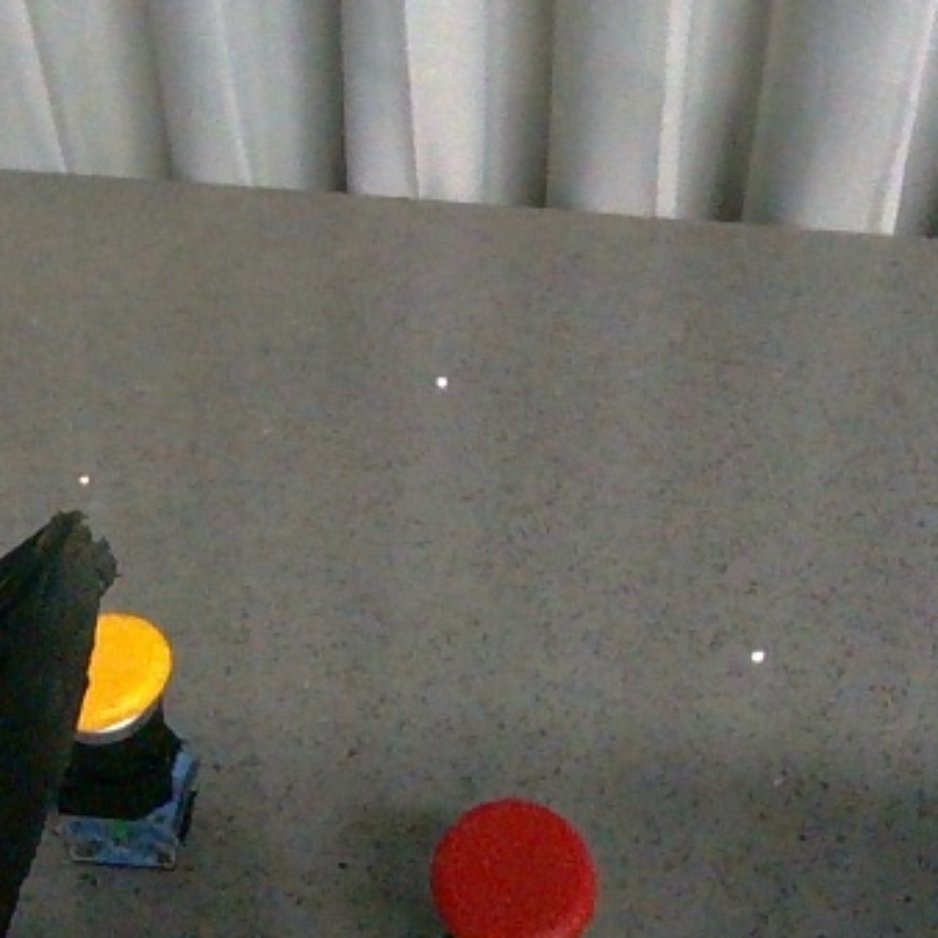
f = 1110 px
Q1. Suppose the frame were flipped horizontally; would the red mushroom button at (514, 875) then be rightward of the yellow button at (126, 678)?
A1. no

Q2. Which direction, right or left, should a viewer glance to move from the red mushroom button at (514, 875) over to the yellow button at (126, 678) in this picture?
A2. left

Q3. Trimming the image upward from its lower edge, which of the red mushroom button at (514, 875) or the yellow button at (126, 678) is the last to be trimmed off?
A3. the yellow button

